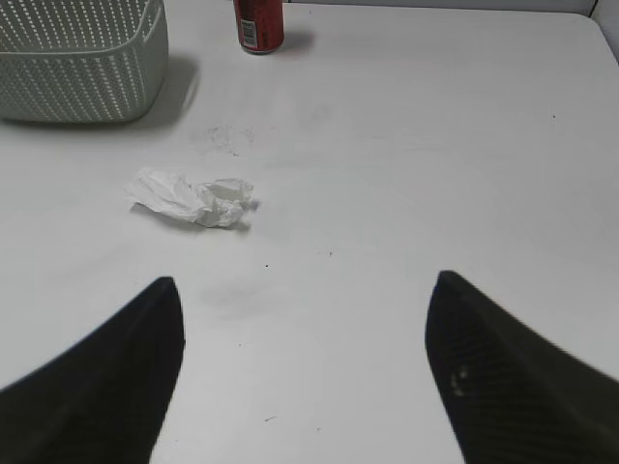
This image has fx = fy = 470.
Compared with the spot at [16, 334], is the basket near [82, 58] closer to the camera? Return a boolean.
False
Distance of the basket near [82, 58] relative to the spot at [182, 396]?
Around 0.290 m.
How much farther than the spot at [105, 396] is the spot at [182, 396] from the camera?
Around 0.232 m.
The spot at [187, 183] farther than the spot at [398, 304] by?
Around 0.077 m.
What's the camera's distance to the spot at [66, 24]?
Around 0.545 m.
Please tell me the depth of the spot at [263, 210] as seen from the camera.
Around 0.408 m.
distance from the spot at [66, 24] to the spot at [398, 304]?
Around 0.486 m.
